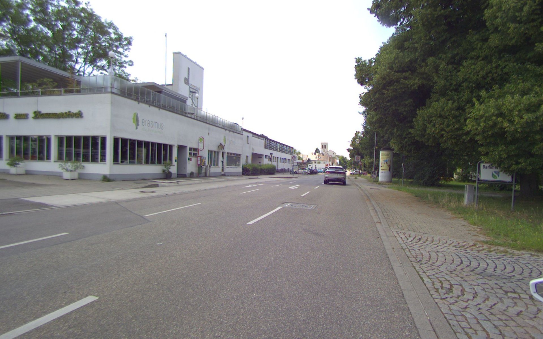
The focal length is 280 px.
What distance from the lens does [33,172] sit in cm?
1754

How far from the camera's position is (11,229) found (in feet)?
18.6

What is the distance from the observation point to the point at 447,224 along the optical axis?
7155 mm

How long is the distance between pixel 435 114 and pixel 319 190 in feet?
21.2

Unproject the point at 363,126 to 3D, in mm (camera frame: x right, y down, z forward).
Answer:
(12827, -6205, 39538)

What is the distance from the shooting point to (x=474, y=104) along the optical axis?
8.64 m

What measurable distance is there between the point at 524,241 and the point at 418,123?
24.1ft

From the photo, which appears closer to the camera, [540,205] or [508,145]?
[508,145]

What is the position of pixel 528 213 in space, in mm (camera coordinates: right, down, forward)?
(7741, 1231, 8447)

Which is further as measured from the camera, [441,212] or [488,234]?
[441,212]

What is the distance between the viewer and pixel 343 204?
1013cm

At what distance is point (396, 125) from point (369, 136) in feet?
76.4

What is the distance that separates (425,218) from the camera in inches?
305

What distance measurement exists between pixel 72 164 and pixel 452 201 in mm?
19618

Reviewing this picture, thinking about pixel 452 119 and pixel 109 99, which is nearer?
pixel 452 119

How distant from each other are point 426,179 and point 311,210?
22944mm

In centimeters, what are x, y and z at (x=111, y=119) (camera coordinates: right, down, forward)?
(-944, -294, 1622)

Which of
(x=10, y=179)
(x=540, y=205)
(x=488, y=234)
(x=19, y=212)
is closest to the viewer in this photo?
(x=488, y=234)

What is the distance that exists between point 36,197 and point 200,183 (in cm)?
937

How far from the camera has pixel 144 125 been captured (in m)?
18.8

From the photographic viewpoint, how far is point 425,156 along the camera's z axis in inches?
1124

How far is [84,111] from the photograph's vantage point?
53.8ft

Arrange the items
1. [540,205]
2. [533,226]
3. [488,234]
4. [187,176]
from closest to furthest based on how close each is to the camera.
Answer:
[488,234], [533,226], [540,205], [187,176]
